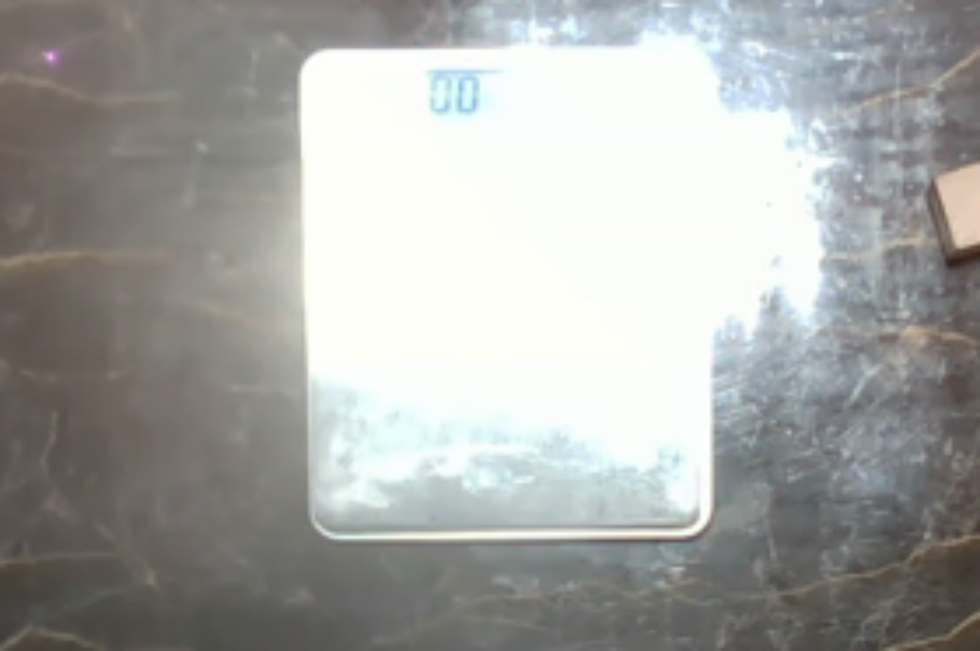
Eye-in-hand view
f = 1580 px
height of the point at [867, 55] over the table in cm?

0.0 centimetres

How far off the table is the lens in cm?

42.3 centimetres

